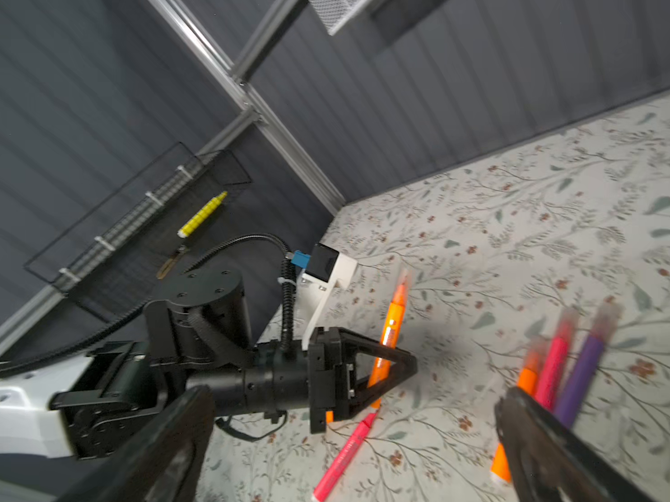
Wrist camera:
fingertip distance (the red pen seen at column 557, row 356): 28.2 centimetres
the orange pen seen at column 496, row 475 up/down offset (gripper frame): 20.4 centimetres down
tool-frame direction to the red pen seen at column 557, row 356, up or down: down
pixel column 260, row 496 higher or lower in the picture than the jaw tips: lower
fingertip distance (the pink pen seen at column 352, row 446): 34.2 centimetres
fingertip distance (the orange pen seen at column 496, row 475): 25.2 centimetres
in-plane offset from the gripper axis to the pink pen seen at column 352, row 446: 0.2 centimetres left, 30.2 centimetres down
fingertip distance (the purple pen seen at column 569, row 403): 26.3 centimetres
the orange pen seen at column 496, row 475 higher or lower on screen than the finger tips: lower
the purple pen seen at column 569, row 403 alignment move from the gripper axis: 18.5 centimetres right, 15.4 centimetres down
